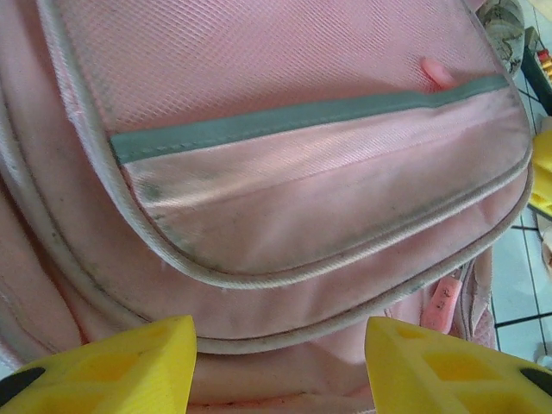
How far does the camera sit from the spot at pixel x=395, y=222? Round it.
14 centimetres.
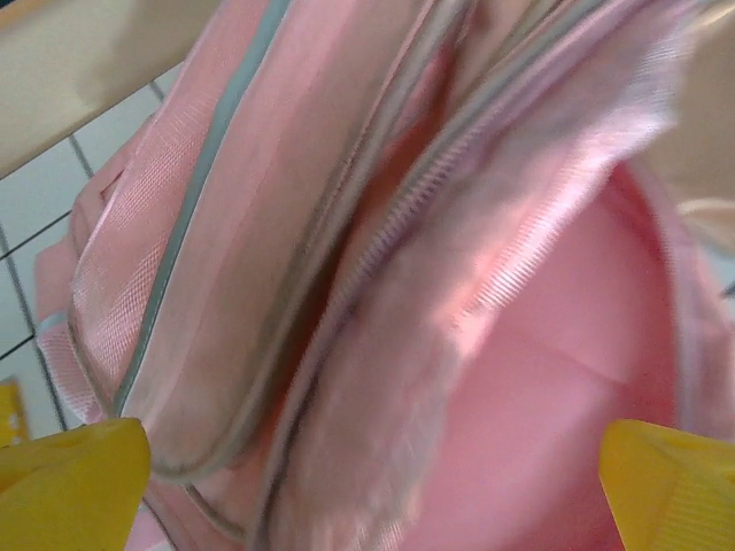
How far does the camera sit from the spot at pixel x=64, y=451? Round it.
8 centimetres.
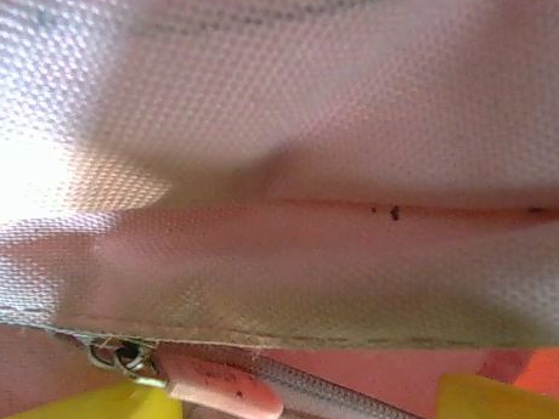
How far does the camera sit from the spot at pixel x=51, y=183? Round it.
7 centimetres.
